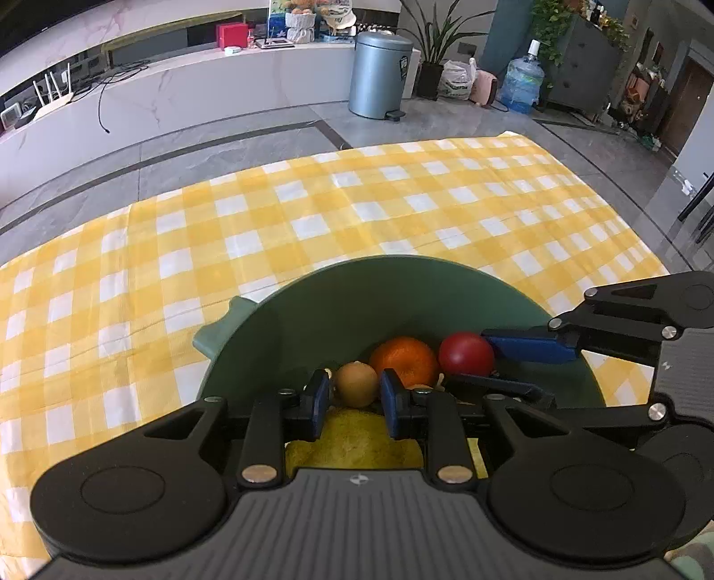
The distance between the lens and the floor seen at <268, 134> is 117.5 cm.
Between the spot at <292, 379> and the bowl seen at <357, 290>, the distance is 5.8 cm.
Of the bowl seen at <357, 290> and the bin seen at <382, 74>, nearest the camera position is the bowl.
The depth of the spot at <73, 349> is 18.7 cm.
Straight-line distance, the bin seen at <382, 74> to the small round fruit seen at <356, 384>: 143.5 cm.
